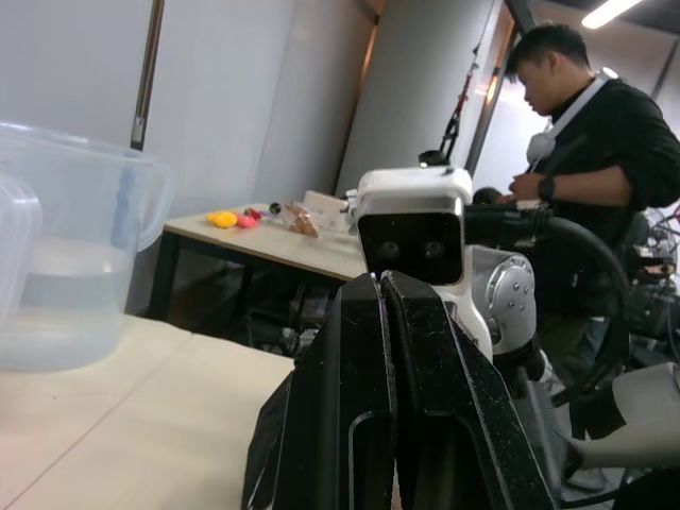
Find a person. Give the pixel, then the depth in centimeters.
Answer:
[595,159], 98.7 centimeters

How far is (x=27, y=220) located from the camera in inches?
10.40

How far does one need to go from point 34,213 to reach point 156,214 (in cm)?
34.7

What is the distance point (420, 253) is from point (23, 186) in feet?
0.84

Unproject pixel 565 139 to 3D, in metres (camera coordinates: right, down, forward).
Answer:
(0.553, -0.290, 1.023)

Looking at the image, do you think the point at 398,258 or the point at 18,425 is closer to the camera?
the point at 398,258

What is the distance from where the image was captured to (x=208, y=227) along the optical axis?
1379mm

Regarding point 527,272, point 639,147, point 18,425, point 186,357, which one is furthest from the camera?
point 639,147

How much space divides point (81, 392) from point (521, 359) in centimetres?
45.0

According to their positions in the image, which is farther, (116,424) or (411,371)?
(116,424)

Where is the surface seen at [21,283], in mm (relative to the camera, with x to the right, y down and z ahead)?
(-218, 18, 281)

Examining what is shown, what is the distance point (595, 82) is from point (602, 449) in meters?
1.02

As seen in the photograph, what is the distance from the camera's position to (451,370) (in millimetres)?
63

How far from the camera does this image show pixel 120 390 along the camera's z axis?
47.7 centimetres

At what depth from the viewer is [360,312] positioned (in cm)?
7.3

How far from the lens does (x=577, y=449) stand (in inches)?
11.97

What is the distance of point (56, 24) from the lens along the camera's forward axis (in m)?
0.81

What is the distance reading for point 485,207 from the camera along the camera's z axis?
0.549ft
